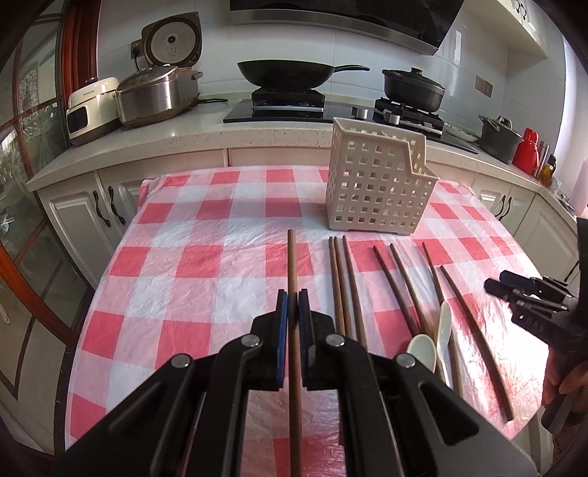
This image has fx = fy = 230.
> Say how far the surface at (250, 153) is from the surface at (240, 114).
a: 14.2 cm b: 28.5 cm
a: 14.2 cm
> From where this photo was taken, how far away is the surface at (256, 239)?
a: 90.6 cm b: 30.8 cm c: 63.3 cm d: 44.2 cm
b: 30.8 cm
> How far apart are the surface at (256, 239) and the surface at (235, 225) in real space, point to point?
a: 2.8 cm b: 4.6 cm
b: 4.6 cm
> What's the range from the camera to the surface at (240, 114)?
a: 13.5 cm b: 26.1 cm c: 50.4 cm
c: 50.4 cm
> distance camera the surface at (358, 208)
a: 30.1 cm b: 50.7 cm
a: 30.1 cm
